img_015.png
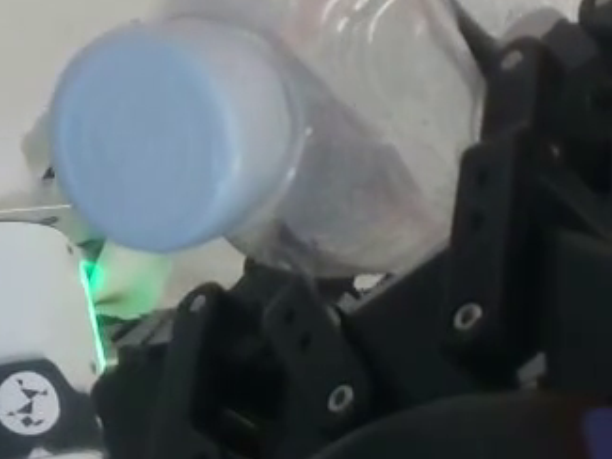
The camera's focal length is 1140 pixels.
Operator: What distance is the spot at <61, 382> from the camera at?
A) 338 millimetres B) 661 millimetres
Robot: B) 661 millimetres
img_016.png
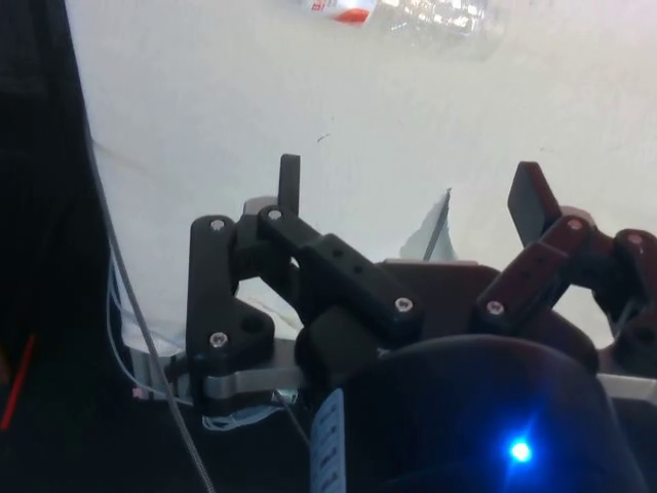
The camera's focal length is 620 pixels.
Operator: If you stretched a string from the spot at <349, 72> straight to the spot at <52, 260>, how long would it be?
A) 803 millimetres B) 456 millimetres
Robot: A) 803 millimetres
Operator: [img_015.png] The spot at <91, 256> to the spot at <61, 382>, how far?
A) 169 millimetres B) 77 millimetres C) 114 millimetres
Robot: C) 114 millimetres
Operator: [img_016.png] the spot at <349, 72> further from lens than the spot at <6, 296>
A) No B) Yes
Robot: A) No
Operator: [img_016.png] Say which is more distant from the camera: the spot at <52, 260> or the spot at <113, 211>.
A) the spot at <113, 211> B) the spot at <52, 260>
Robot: B) the spot at <52, 260>
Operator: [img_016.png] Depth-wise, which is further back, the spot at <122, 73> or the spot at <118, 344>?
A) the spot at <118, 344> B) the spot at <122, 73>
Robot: A) the spot at <118, 344>
